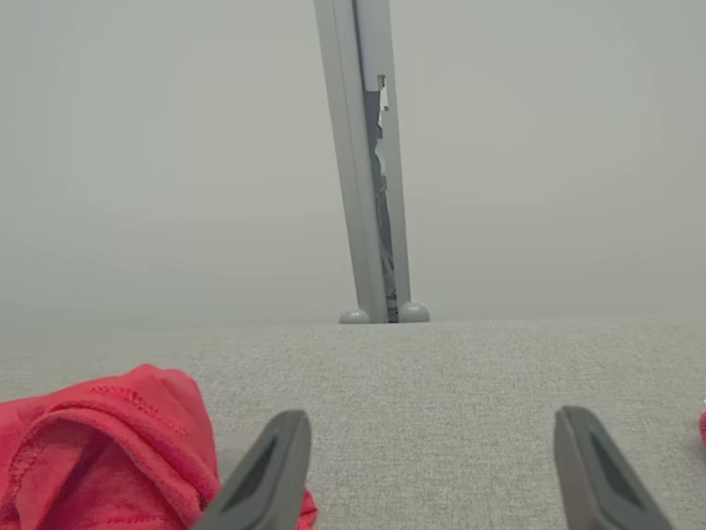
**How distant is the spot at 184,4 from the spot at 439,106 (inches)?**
approx. 10.7 in

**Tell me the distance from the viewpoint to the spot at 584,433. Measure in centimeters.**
approx. 9.0 cm

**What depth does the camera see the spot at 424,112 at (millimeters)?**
approx. 683 mm

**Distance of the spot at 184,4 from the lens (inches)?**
approx. 26.5 in

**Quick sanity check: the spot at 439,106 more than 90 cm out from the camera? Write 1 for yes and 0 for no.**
0

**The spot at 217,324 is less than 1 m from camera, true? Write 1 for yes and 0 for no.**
1

